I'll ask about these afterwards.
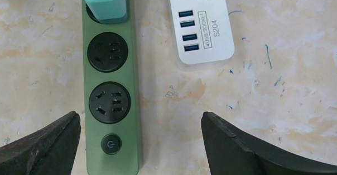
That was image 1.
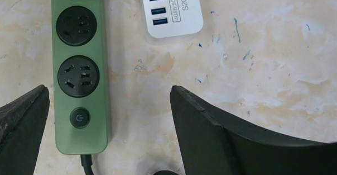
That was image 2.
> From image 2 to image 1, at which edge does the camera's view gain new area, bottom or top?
top
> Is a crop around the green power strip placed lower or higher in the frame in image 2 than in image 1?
higher
